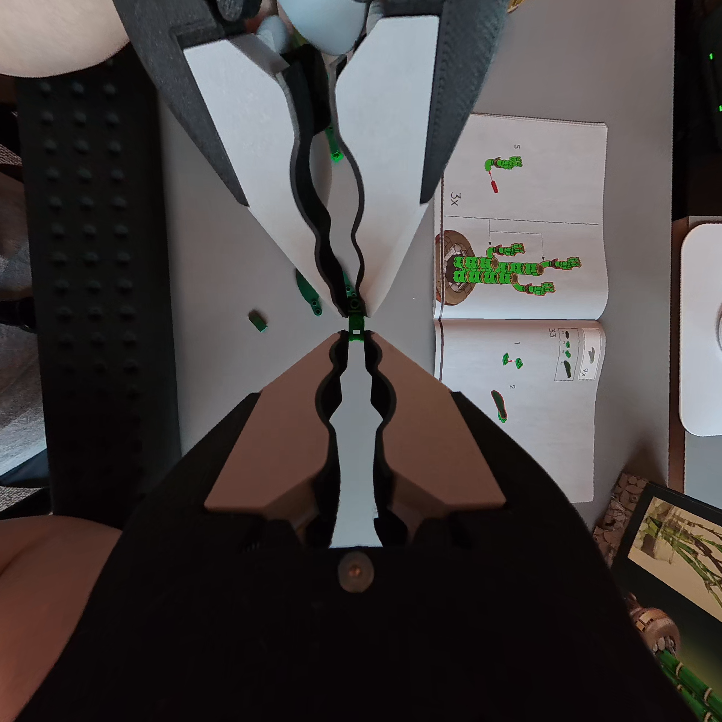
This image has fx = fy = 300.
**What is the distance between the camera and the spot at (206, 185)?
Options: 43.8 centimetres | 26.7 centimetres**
26.7 centimetres

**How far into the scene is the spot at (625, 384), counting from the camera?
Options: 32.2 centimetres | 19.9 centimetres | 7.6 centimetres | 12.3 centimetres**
32.2 centimetres

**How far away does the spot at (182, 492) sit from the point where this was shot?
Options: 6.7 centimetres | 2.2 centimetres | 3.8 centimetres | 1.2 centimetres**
6.7 centimetres

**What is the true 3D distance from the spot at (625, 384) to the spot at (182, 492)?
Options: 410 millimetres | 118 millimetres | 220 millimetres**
410 millimetres

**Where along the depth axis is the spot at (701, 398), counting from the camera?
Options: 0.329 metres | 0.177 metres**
0.329 metres

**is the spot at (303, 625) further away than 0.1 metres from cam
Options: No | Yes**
No

